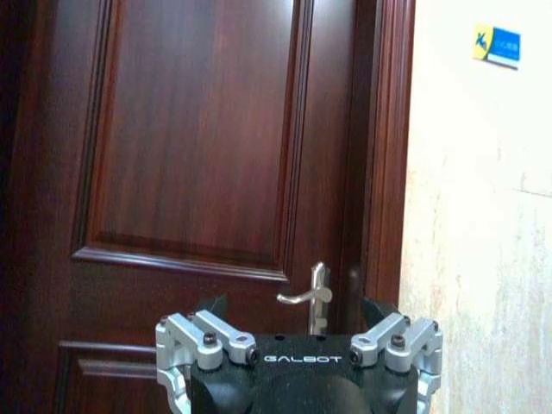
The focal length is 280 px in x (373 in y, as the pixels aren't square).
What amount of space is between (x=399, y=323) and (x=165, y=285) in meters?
0.525

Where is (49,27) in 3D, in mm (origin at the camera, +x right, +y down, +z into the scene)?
(-454, -265, 542)

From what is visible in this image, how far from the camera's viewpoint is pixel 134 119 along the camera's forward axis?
0.570 m

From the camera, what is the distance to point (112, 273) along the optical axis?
21.57 inches

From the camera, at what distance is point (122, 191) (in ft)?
1.834

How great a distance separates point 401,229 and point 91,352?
62.3cm

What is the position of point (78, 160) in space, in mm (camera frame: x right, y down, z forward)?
(-401, -71, 546)

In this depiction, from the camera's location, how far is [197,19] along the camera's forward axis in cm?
60.3

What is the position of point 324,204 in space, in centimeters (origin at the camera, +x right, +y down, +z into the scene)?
(9.6, -0.7, 63.3)

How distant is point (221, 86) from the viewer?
0.605 m

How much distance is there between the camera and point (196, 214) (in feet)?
1.915

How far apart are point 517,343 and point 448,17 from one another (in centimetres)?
54.4

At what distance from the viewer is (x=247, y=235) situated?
1.970 feet

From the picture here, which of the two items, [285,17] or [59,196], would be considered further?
[285,17]

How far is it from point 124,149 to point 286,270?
384 mm

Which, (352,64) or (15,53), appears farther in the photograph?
(352,64)

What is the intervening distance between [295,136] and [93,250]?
448 mm

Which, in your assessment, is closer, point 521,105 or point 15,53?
point 15,53

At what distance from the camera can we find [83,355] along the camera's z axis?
0.533 m

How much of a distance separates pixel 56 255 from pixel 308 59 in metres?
0.602

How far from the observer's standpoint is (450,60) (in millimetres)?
601
